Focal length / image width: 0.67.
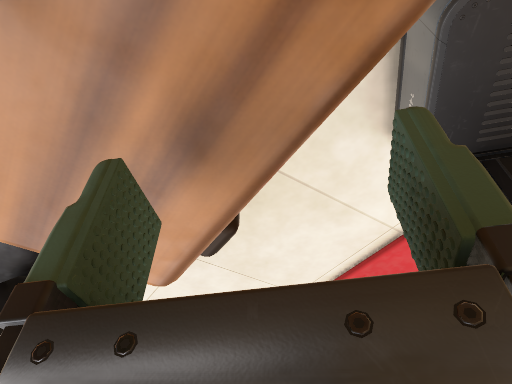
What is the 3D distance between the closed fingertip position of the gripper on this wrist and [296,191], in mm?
1078

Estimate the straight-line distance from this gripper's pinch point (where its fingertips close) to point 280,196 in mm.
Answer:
1089

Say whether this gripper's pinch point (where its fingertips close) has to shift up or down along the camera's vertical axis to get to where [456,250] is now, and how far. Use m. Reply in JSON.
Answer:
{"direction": "down", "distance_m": 0.020}

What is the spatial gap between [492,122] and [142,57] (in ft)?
2.575

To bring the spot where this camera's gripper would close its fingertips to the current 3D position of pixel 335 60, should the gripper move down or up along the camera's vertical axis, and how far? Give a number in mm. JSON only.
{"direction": "up", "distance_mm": 43}

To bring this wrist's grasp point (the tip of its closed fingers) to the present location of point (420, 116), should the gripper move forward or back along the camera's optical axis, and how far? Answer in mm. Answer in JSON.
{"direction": "back", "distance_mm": 26}

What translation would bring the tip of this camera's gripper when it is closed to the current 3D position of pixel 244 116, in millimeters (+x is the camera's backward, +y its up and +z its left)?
(-17, 26, 7)

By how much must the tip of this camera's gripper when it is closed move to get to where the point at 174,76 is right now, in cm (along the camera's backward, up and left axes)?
(-0.4, 3.8, 3.4)

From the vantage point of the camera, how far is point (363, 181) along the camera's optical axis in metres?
1.169

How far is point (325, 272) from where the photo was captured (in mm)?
1570

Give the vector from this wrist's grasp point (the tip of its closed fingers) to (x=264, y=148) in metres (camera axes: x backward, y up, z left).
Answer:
(-0.029, 0.013, -0.002)

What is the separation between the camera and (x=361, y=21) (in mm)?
121

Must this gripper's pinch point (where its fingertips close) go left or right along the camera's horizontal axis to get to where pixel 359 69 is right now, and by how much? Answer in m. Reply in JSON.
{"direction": "right", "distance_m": 0.039}

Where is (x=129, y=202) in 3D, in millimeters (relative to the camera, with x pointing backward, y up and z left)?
(-125, -4, 46)

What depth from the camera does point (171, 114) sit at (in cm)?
14.7

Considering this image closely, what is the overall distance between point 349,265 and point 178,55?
4.979ft

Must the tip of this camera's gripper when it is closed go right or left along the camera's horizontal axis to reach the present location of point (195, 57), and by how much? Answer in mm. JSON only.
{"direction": "left", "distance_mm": 24}

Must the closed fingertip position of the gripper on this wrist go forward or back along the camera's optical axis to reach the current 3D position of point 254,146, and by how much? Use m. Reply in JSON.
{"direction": "forward", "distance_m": 0.028}

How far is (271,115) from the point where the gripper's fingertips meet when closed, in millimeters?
31

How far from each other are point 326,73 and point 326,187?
1075mm
